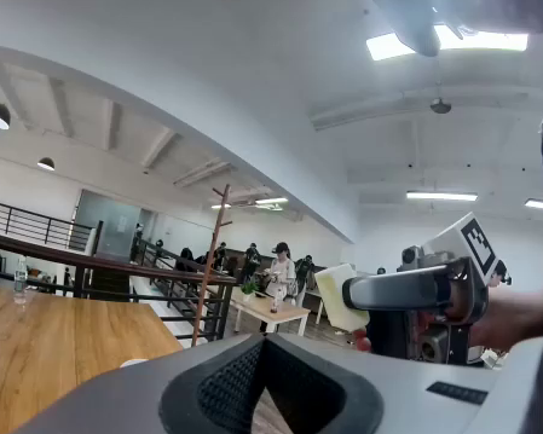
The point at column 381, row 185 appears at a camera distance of 353 centimetres.
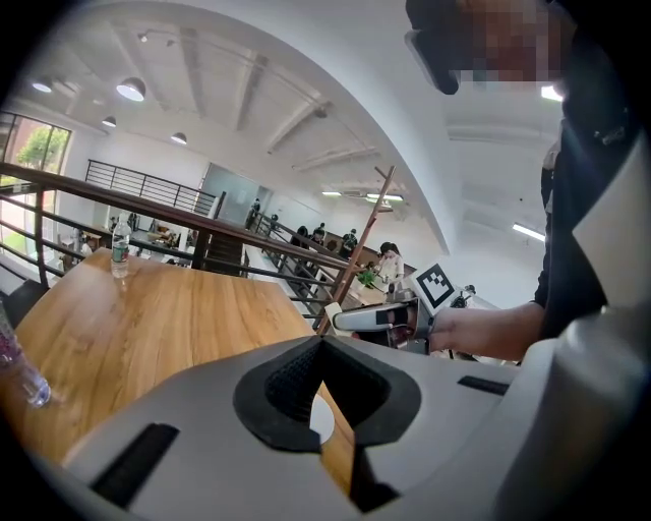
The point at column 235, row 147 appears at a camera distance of 400 centimetres.
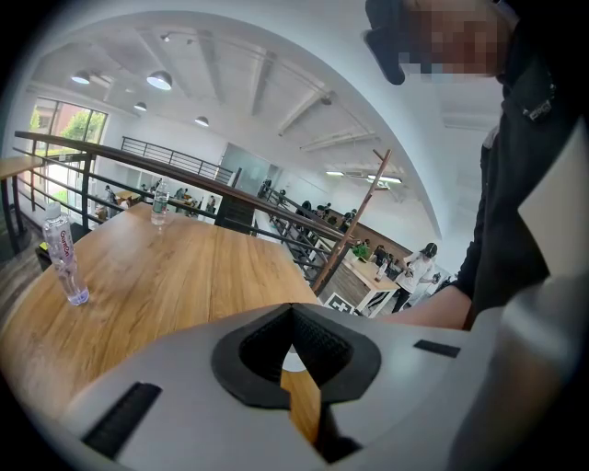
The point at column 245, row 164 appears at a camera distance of 519 centimetres.
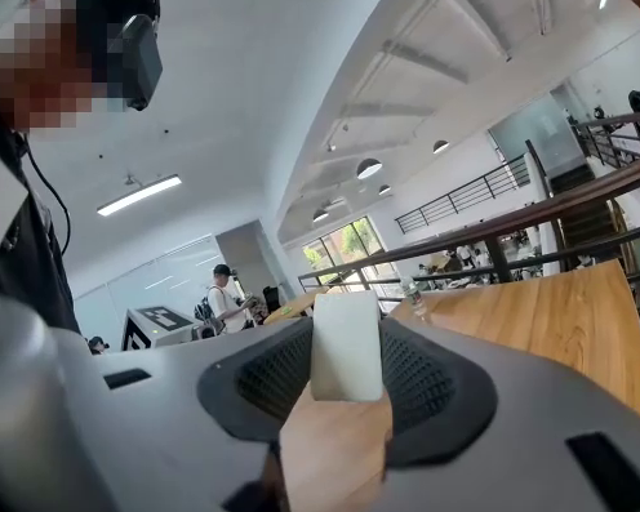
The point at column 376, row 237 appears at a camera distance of 670 centimetres.
